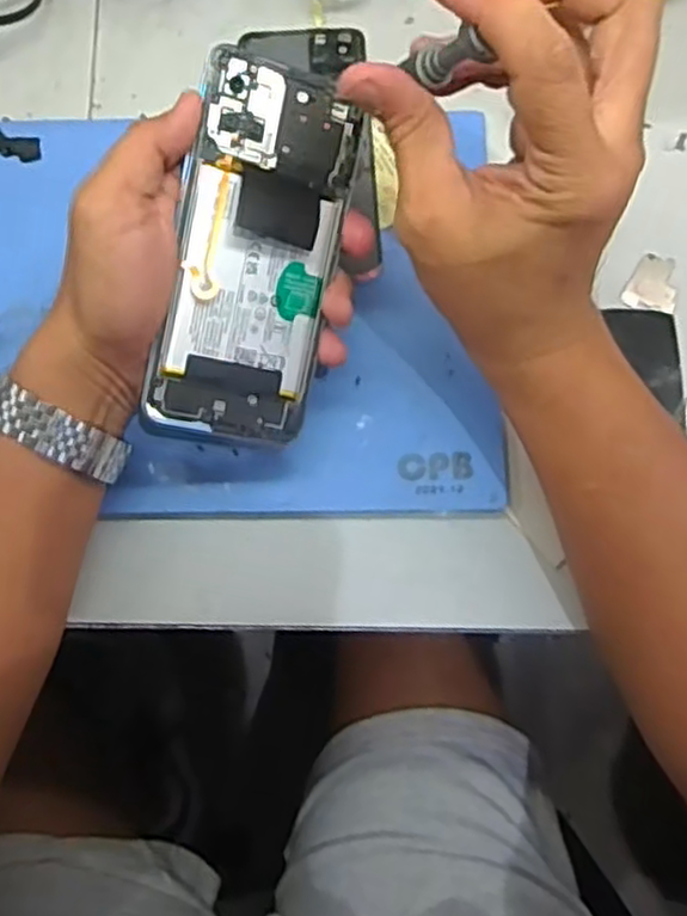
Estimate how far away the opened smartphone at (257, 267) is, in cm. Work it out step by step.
Edges: (305, 70), (231, 443)
Real span across the view ≈ 16.7 cm
Span in pixels = √((305 − 231)² + (443 − 70)²) = 380 px
Focal length ≈ 810 px
Distance = focal length × real span ÷ span in pixels = 810 × 16.7 ÷ 380 = 35.6 cm
